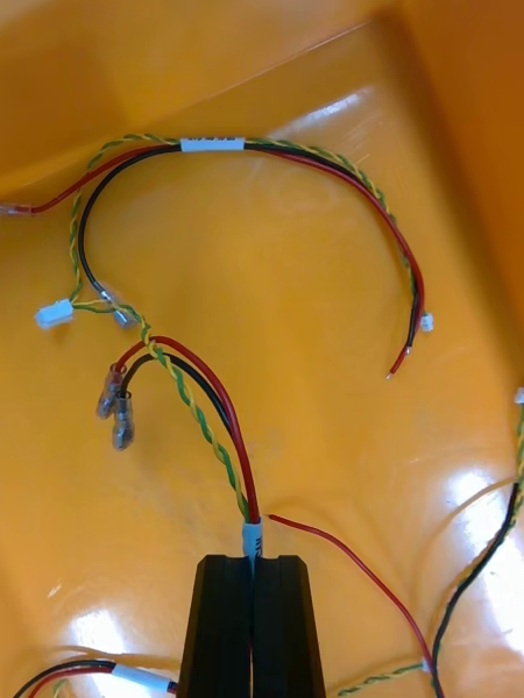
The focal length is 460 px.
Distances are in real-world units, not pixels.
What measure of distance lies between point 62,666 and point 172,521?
82mm

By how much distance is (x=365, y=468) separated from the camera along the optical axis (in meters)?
0.174

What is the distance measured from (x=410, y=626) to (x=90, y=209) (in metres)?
0.203

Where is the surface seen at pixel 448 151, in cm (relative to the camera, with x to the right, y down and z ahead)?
(6.6, -7.0, 16.3)

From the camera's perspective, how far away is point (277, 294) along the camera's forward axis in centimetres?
17.2

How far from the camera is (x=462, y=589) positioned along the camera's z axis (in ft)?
0.575

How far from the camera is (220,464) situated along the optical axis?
0.586 feet

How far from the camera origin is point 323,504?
17.7 cm

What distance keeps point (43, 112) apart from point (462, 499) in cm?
19.8

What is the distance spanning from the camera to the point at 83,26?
0.383ft

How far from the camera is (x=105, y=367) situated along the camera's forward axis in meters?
0.179

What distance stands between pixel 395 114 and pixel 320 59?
0.110 ft

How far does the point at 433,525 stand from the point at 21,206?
7.89 inches

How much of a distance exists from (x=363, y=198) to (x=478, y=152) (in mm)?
39

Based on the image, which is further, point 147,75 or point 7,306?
point 7,306

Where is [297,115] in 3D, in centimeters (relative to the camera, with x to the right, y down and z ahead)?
(1.3, -8.5, 16.6)

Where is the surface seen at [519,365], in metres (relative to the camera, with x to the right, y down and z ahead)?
(0.093, 0.006, 0.167)

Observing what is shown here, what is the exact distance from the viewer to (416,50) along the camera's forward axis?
0.161 metres

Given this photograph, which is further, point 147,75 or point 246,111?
point 246,111

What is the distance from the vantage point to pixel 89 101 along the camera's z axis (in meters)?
0.147
